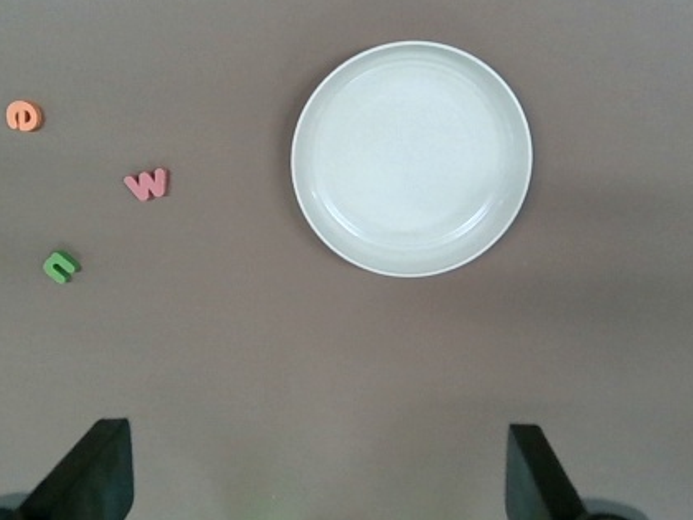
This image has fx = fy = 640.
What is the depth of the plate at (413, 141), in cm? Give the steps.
True span ≈ 19.8 cm
Edge pixels: (291, 159), (532, 159)
Apparent span = 532 − 291 = 241 px
Distance from the camera = focal length × true span ÷ apparent span = 640 × 19.8 ÷ 241 = 52.6 cm
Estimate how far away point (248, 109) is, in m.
0.54
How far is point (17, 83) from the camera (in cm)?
52.6
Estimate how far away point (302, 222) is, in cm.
56.3
